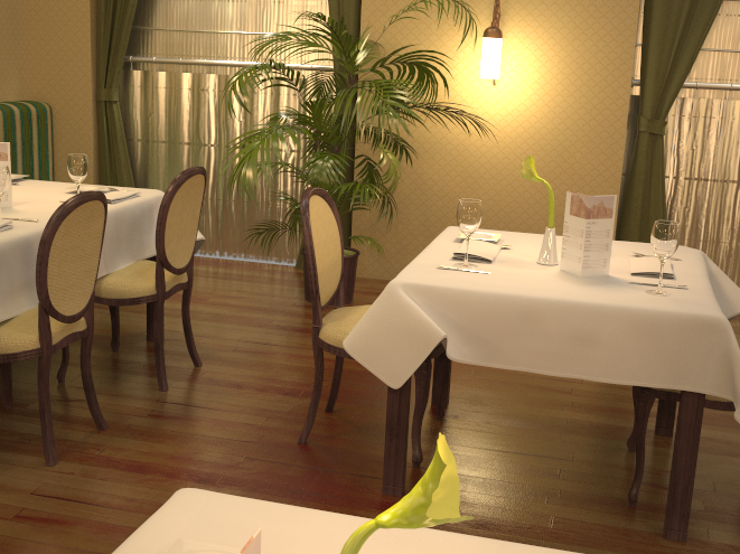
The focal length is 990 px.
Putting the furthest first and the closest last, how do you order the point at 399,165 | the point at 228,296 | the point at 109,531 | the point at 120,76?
the point at 120,76
the point at 399,165
the point at 228,296
the point at 109,531

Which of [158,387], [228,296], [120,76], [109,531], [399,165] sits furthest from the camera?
[120,76]

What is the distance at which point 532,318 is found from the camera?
3.08m

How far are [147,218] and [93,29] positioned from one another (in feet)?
8.72

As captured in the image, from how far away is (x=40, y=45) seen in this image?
265 inches

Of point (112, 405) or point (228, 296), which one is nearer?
point (112, 405)

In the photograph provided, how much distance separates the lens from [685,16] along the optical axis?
5.73m

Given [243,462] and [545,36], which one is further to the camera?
[545,36]

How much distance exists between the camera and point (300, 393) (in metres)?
4.31

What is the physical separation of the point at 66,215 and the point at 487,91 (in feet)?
11.2

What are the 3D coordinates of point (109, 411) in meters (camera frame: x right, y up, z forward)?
(-1.06, -0.54, 3.99)

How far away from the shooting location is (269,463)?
11.7ft

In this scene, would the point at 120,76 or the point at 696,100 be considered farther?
the point at 120,76

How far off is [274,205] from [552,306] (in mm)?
3922

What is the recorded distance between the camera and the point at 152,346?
485 cm

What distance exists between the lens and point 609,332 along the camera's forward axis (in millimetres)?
3025

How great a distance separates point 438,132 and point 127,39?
7.27ft

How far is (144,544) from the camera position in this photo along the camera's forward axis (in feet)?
4.76

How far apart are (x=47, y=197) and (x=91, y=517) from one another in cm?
185

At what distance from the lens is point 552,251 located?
11.5 feet

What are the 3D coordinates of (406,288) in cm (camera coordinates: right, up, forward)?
(12, -4, 316)

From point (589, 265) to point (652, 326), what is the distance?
426 mm

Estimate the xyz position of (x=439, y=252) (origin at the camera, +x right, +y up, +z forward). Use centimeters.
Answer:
(25, 9, 365)
